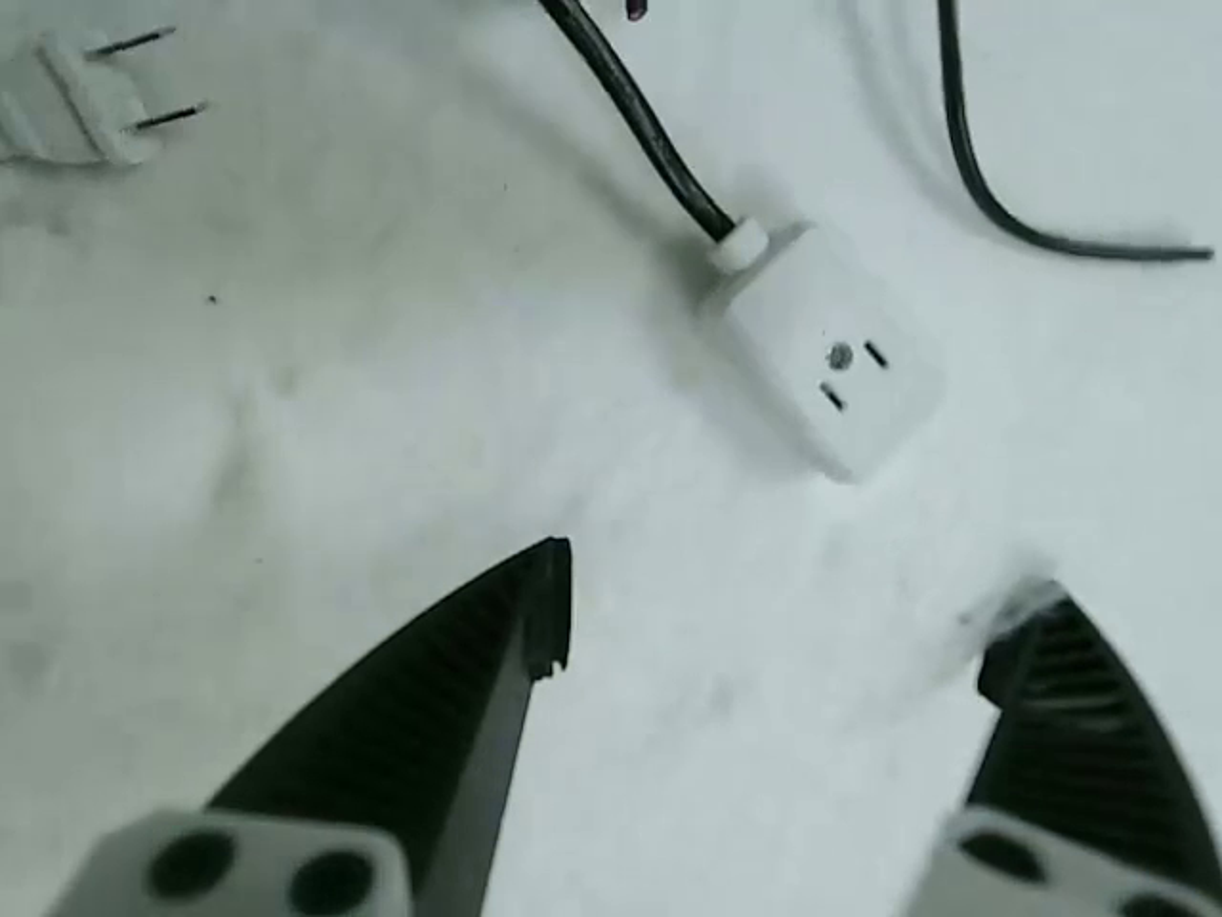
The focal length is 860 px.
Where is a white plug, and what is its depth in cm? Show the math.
Location: (812, 329)
Opposite edges: (731, 235), (906, 440)
Size in the image = √((906 - 731)² + (440 - 235)²) = 270 px
Physical size ≈ 5.4 cm
Distance from the camera = focal length × physical size / size in the image = 860 × 5.4 / 270 = 17.2 cm
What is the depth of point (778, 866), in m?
0.21
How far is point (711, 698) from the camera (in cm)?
20.1
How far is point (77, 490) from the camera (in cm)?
17.3
